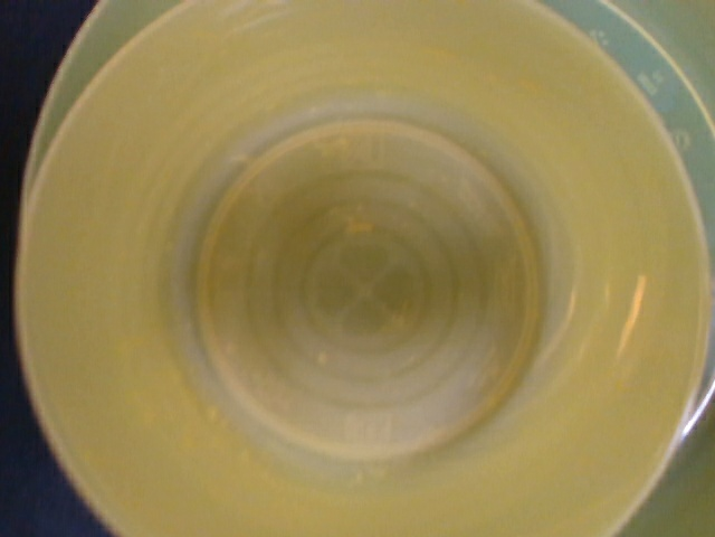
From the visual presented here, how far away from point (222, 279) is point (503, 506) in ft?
0.270

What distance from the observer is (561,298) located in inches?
6.27

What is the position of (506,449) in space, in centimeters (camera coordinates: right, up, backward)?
(3.4, -4.1, -15.6)

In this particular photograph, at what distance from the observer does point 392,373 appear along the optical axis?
16.3 centimetres

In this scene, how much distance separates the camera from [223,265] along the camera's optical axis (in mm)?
164

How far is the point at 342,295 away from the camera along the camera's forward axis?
0.532 feet

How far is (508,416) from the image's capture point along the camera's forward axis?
160 mm

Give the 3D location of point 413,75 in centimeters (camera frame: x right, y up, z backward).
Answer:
(1.3, 4.5, -15.7)

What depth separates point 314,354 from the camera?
0.163m

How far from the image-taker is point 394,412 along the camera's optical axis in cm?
16.3

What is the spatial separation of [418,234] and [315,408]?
0.160 feet

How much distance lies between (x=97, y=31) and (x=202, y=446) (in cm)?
10.4

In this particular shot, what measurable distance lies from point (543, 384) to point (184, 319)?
8.6cm

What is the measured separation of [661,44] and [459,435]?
0.107 m

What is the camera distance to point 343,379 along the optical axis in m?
0.163

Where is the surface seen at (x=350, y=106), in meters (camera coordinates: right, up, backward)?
(-0.002, 0.038, -0.159)

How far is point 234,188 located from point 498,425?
0.276ft

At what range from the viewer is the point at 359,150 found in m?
0.162
